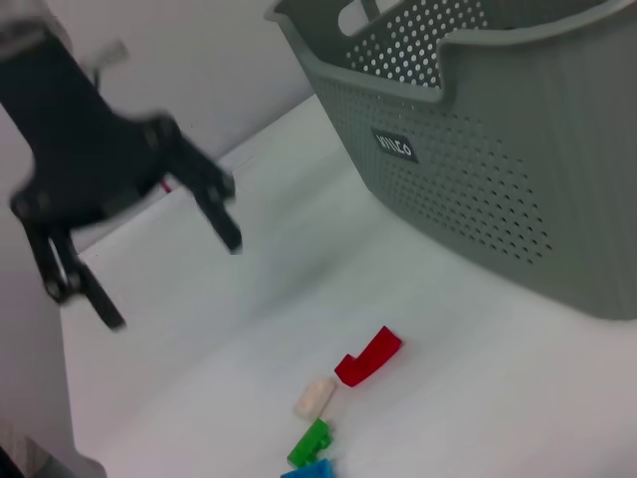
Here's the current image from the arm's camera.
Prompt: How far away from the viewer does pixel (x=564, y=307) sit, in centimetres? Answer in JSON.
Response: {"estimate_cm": 38.9}

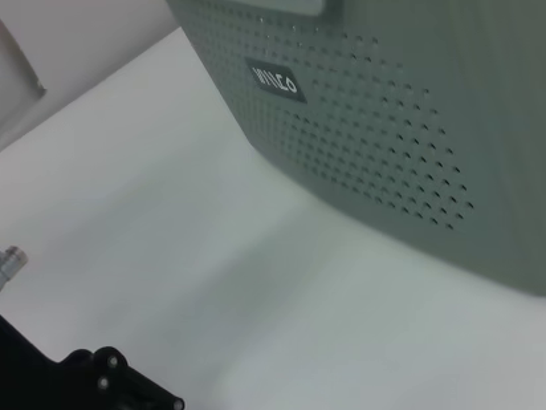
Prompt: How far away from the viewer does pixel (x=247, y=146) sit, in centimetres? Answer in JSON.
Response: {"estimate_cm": 61.8}

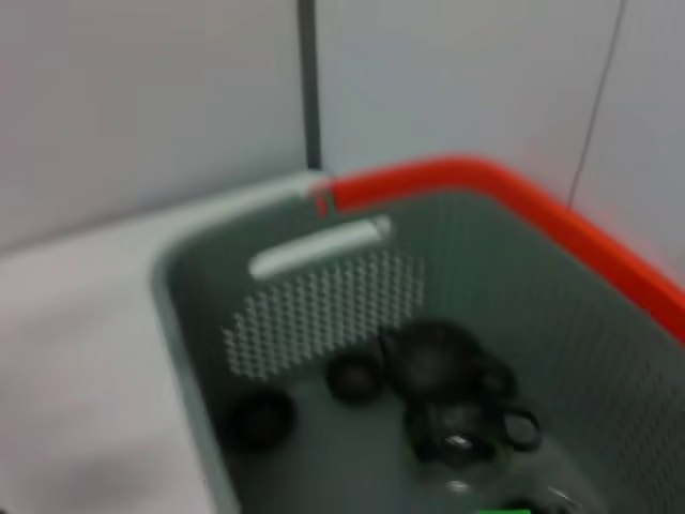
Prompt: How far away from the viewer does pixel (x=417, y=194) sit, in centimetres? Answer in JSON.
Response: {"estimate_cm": 48.0}

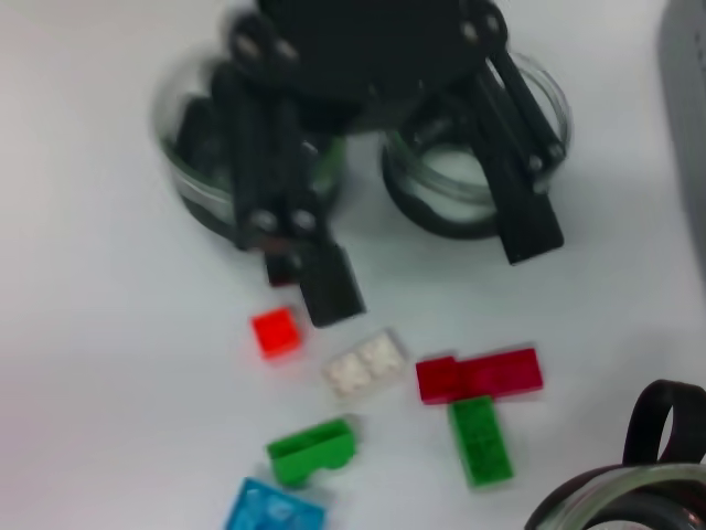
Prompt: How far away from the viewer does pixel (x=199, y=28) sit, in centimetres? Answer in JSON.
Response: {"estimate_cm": 34.3}

